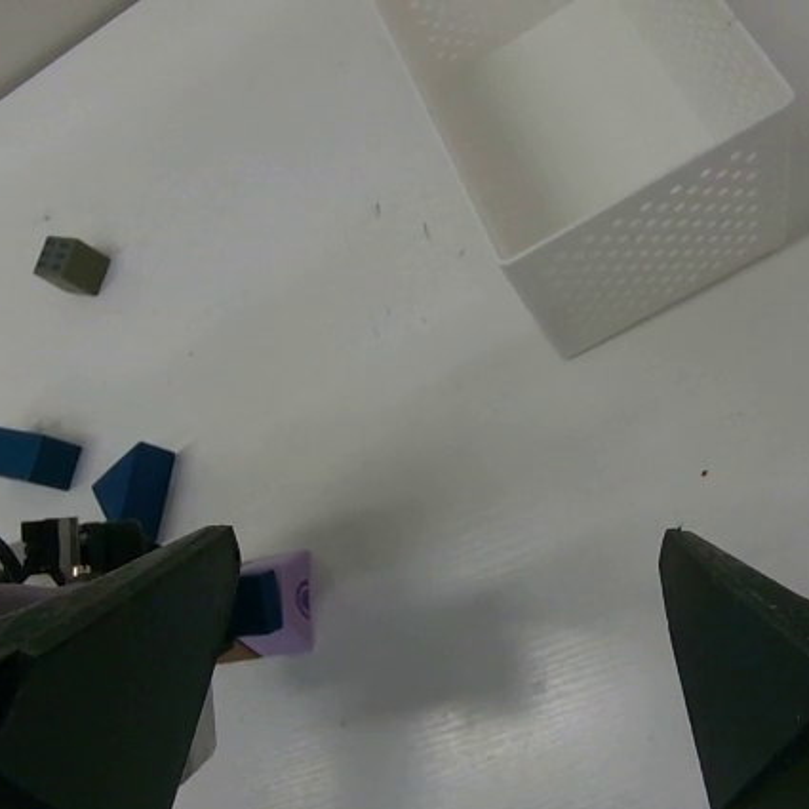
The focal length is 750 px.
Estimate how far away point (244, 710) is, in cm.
38.4
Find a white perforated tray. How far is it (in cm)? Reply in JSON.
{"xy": [615, 132], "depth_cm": 39.0}
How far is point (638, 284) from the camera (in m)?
0.326
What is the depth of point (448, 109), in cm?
42.4
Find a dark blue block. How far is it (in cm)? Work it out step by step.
Position in the image: (35, 457)
Edges: (19, 480), (30, 432)
Apparent size = √((30 - 19)² + (480 - 432)²) = 49 px
True size ≈ 3.0 cm
Depth = focal length × true size / apparent size = 750 × 3.0 / 49 = 45.9 cm
